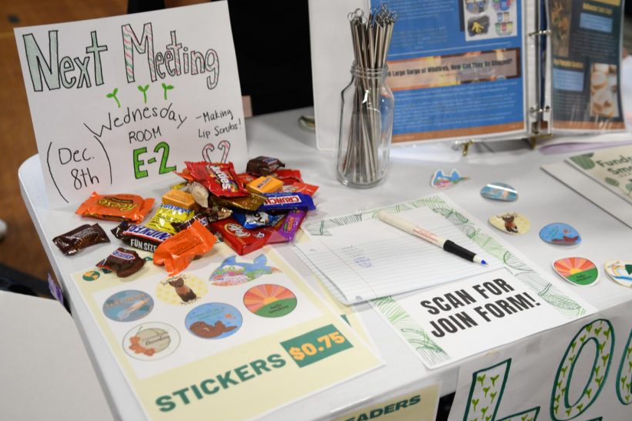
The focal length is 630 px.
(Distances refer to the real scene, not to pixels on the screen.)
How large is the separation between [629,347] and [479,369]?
0.97 ft

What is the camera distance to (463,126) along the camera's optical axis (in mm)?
1196

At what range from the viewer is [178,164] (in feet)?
3.55

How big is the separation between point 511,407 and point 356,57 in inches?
22.4

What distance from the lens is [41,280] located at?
2.04m

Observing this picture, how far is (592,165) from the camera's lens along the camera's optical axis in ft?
3.83

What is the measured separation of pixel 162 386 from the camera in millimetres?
685

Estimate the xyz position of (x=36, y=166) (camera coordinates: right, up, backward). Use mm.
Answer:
(-486, 77, -1093)

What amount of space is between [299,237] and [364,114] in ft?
0.79

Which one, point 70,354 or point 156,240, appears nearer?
point 156,240

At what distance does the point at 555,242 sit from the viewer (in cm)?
95

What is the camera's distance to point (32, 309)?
43.3 inches

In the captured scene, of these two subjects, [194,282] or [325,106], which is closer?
[194,282]

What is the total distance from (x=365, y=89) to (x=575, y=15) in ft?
1.65

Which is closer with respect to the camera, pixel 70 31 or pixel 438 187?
pixel 70 31

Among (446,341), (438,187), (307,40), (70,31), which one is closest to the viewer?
(446,341)

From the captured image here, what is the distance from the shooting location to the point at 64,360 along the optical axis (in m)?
1.03

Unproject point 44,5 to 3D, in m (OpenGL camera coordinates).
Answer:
(-1.88, 1.42, -4.33)

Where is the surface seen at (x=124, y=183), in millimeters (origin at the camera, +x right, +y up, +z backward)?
(-317, 45, -1039)

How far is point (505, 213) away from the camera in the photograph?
40.5 inches

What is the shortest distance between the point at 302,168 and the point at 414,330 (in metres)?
0.46

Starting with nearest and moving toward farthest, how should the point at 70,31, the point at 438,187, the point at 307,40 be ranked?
the point at 70,31, the point at 438,187, the point at 307,40

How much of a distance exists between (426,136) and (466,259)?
14.0 inches
